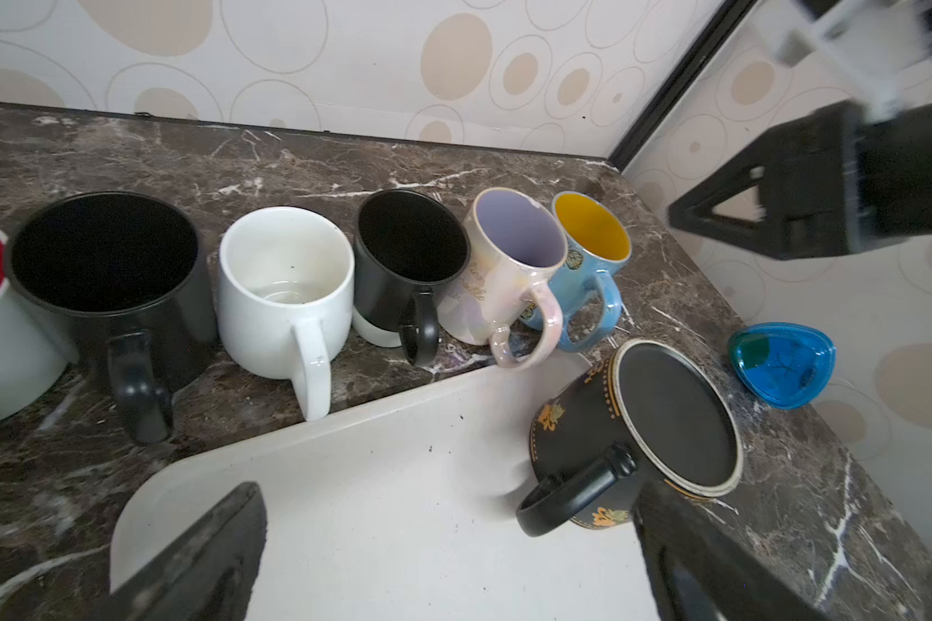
Question: Which side of the small black mug located at (411, 244), right or left, should a spoon go if it must sit between the small black mug located at (411, 244) and the handle located at (142, 396) in the picture?
Answer: left

Question: Would a small move of the gripper to the camera's left take it farther from the blue mug located at (597, 240)?
Answer: yes

Question: Tearing strips off a print of this image starting at its top, which of the handle located at (142, 396) or the small black mug located at (411, 244) is torn away first?
Answer: the small black mug

Question: Zoomed in at the bottom of this image and scrolling up, which of the small black mug located at (411, 244) or the handle located at (142, 396) comes into view first?
Answer: the handle

Question: Suppose the camera faces due south. Is the small black mug located at (411, 244) on the east or west side of the blue mug located at (597, 240)?
Answer: east

